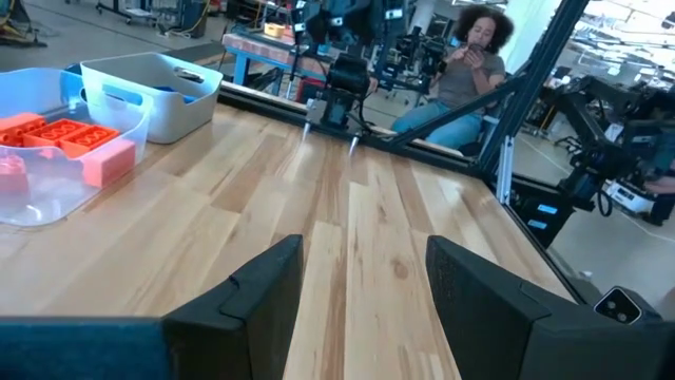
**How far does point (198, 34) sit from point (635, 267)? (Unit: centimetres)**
585.2 cm

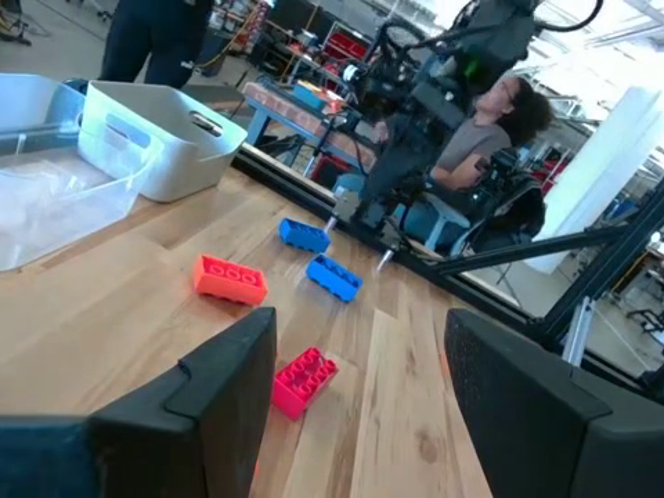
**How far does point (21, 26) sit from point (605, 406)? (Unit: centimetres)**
502.8 cm

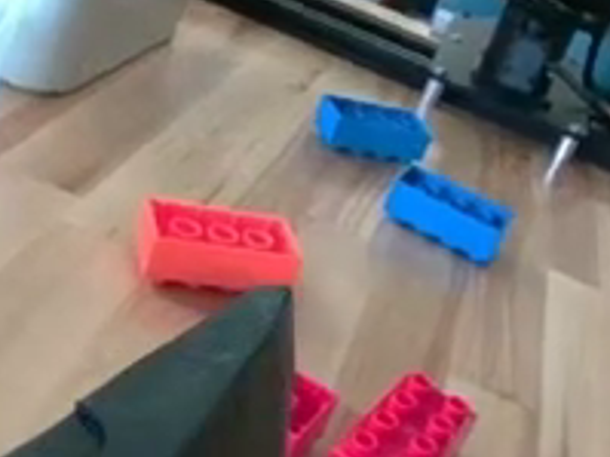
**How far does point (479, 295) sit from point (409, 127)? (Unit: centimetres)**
14.4 cm

